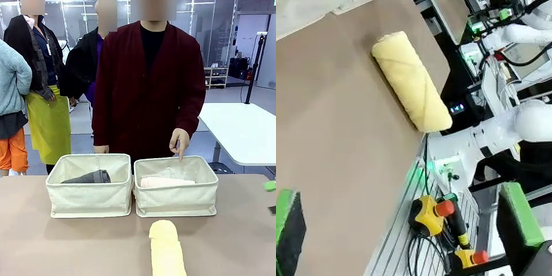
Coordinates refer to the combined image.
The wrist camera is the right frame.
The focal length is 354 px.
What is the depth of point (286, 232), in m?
0.114
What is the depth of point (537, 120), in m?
0.926
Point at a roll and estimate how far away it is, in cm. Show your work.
Pixel: (411, 80)
Endpoints: (384, 36), (439, 131)
Size in pixels = sqrt((439 - 384)^2 + (131 - 36)^2) = 110 px
Actual size: about 22.1 cm
Distance from the camera = focal length * actual size / size in pixels = 354 * 22.1 / 110 = 71.1 cm
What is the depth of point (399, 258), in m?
0.744
